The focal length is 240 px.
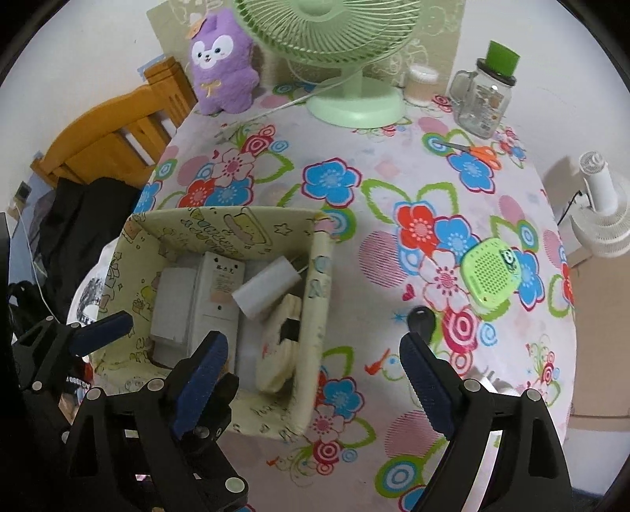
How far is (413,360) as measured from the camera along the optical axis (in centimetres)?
9.5

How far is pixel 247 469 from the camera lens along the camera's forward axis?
186 millimetres

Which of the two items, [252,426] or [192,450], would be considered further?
[252,426]

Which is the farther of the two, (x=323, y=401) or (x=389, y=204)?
(x=389, y=204)

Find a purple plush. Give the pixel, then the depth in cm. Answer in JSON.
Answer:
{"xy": [222, 71], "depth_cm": 29.1}

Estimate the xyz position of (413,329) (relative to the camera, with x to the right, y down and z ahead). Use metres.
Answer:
(0.100, 0.059, 0.221)

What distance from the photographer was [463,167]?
28.8 cm

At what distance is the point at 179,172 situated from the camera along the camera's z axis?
33.4 centimetres

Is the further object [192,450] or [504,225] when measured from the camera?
[504,225]

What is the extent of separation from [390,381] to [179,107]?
640 mm

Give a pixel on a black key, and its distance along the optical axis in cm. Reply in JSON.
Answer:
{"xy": [421, 321], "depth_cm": 22.3}

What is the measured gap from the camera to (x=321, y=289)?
0.488 ft

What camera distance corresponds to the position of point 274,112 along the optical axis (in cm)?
36.2

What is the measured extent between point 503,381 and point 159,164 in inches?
24.20

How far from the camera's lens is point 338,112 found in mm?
324

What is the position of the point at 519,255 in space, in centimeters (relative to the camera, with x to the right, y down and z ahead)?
(27.4, -1.9, 23.5)

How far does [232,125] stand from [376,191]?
284 millimetres

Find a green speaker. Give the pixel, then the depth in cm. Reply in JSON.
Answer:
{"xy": [491, 275], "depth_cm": 22.5}

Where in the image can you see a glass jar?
(484, 99)

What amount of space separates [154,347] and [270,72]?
535 millimetres

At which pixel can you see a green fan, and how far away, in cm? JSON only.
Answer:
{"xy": [354, 101], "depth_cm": 32.4}

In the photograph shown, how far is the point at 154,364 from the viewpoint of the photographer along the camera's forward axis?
0.22 meters
